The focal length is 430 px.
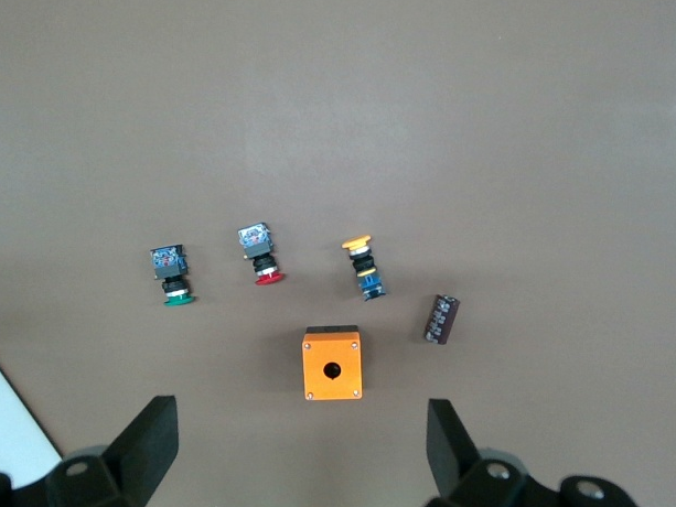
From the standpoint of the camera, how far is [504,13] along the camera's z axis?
1.737ft

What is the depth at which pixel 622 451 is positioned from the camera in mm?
613

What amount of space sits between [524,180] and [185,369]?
532mm

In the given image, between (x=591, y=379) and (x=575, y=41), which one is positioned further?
(x=591, y=379)

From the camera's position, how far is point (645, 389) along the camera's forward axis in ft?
1.964

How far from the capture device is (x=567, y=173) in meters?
0.557

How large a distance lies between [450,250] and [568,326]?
198 millimetres

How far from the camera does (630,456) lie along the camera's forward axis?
614 mm

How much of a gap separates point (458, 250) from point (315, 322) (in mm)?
216

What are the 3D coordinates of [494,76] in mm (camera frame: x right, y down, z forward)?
(199, -225, 540)

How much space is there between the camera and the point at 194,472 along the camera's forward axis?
62.8 centimetres

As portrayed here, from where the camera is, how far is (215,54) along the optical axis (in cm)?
54.1

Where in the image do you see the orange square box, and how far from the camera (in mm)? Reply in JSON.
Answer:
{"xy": [332, 363], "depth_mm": 553}

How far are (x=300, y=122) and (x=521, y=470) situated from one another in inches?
19.93

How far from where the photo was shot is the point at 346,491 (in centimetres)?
62.9

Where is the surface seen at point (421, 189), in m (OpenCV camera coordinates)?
(0.110, -0.085, 0.562)

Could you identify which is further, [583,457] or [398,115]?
[583,457]

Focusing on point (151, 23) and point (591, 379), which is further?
point (591, 379)
